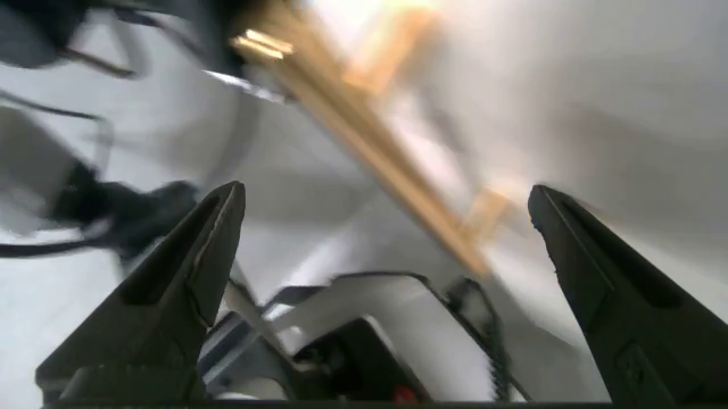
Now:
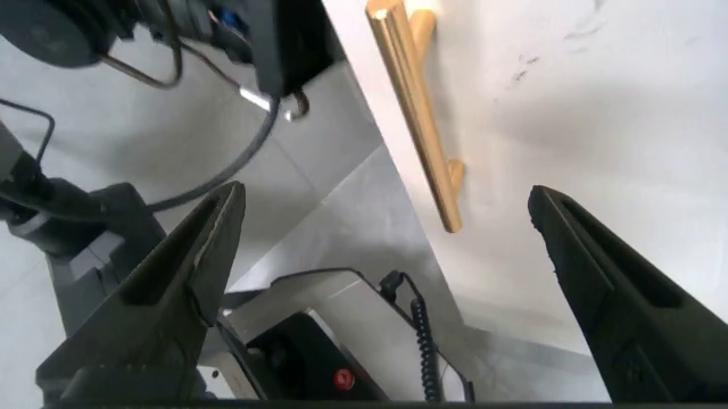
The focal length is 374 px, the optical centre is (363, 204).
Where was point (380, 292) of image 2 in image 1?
[444, 301]
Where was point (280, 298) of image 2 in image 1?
[340, 299]
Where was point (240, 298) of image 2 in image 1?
[299, 294]
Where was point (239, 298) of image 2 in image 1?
[298, 294]
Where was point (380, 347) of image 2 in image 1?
[442, 357]
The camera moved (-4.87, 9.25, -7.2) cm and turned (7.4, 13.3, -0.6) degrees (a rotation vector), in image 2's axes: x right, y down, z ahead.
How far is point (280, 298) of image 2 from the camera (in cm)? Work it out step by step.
In image 1: (340, 299)
Lens distortion: small
Corrected for the turn = (340, 299) rotated by (-7.4, -13.3, 0.6) degrees = (245, 357)
Shift in y = 357 - 298 = 59 px
Pixels from centre = 357 - 204 = 153 px
Depth = (focal length * move down - pixels from centre * move ahead) / shift = (374 * 9.25 - 153 * (-7.2)) / 59 = (3459.5 - (-1101.6)) / 59 = 4561.1 / 59 = 77.3 cm
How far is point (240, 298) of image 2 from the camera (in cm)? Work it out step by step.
In image 1: (299, 294)
Lens distortion: small
Corrected for the turn = (299, 294) rotated by (-7.4, -13.3, 0.6) degrees = (198, 355)
Shift in y = 355 - 298 = 57 px
Pixels from centre = 355 - 204 = 151 px
Depth = (focal length * move down - pixels from centre * move ahead) / shift = (374 * 9.25 - 151 * (-7.2)) / 57 = (3459.5 - (-1087.2)) / 57 = 4546.7 / 57 = 79.8 cm
